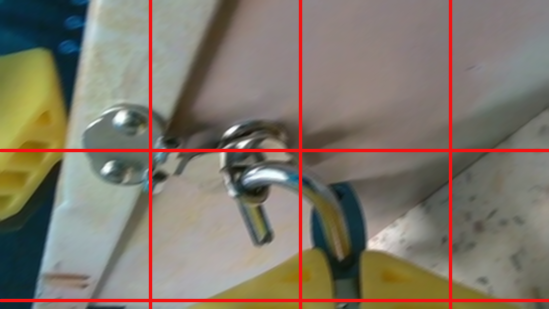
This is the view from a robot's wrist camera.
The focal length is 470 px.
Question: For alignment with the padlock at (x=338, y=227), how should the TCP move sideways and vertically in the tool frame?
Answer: 0.002 meters to the left, 0.012 meters up.

